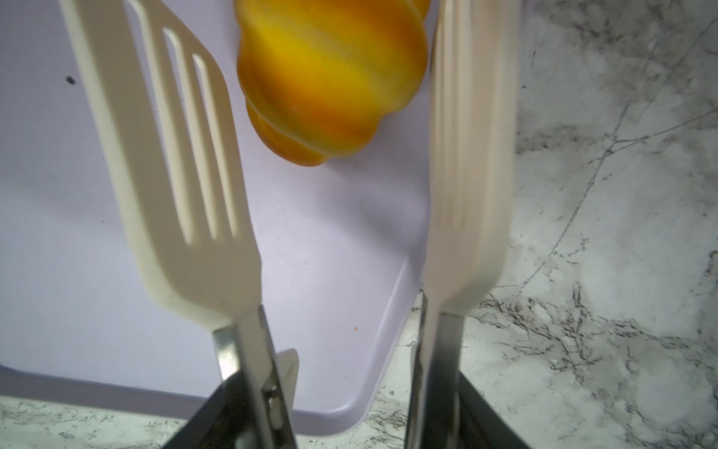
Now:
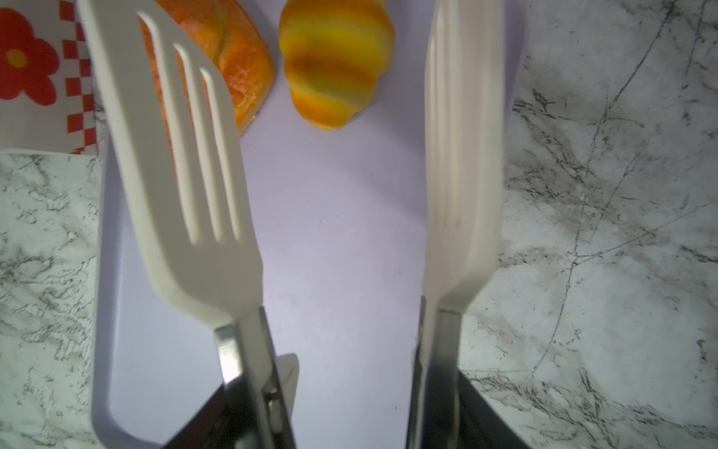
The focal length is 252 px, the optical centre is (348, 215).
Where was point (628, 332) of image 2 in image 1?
[641, 242]
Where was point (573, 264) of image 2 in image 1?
[607, 152]
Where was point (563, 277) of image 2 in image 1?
[589, 171]
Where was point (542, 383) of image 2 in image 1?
[529, 299]
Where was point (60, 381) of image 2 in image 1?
out of view
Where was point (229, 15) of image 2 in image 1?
out of view
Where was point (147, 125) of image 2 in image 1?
moved
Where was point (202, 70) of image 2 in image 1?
moved
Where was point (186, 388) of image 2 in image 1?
[72, 311]
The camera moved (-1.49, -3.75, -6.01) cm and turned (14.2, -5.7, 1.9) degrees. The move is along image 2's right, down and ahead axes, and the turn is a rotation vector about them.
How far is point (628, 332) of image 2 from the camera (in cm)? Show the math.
Match in image 1: (641, 242)
Lens distortion: small
With the camera's turn undone = (641, 242) rotated by (-14.2, 5.7, -1.9) degrees = (731, 305)
Shift in x = 731 - 628 = 103 px
Pixels from centre = 731 - 348 = 383 px
Depth = (focal length * move right - pixels from centre * move ahead) / shift = (252 * (-1.49) - 383 * (-6.01)) / 103 = (-375.48 - (-2301.83)) / 103 = 1926.35 / 103 = 18.7 cm
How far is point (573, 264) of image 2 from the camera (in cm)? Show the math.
Match in image 1: (607, 152)
Lens distortion: small
With the camera's turn undone = (607, 152) rotated by (-14.2, 5.7, -1.9) degrees = (652, 203)
Shift in x = 652 - 573 = 79 px
Pixels from centre = 652 - 348 = 304 px
Depth = (focal length * move right - pixels from centre * move ahead) / shift = (252 * (-1.49) - 304 * (-6.01)) / 79 = (-375.48 - (-1827.04)) / 79 = 1451.56 / 79 = 18.4 cm
